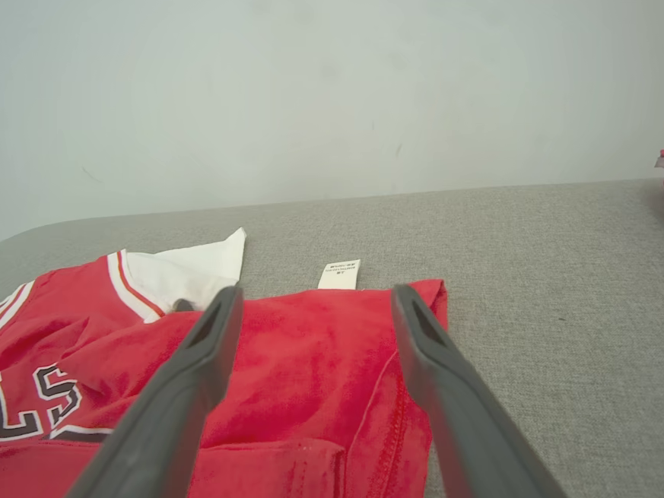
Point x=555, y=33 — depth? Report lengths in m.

Approximately 0.395 m

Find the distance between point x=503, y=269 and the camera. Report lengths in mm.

Approximately 234 mm

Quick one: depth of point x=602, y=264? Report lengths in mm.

Approximately 222 mm

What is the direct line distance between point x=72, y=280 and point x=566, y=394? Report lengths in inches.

Approximately 13.8 in

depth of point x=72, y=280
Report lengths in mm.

Approximately 304 mm

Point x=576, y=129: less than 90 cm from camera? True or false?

True

